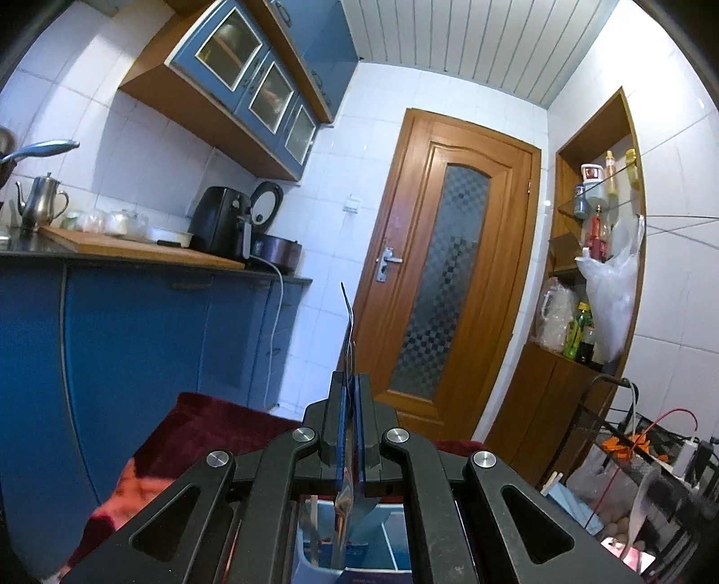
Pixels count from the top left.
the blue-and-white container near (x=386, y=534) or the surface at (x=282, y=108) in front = The blue-and-white container near (x=386, y=534)
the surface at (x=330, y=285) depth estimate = 1.48m
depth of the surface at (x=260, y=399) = 1.29m
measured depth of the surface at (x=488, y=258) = 1.32m
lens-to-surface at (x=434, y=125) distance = 1.31m
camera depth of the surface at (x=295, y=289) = 1.40m
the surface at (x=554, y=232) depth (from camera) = 1.11m
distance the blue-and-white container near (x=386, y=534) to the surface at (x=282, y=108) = 1.43m
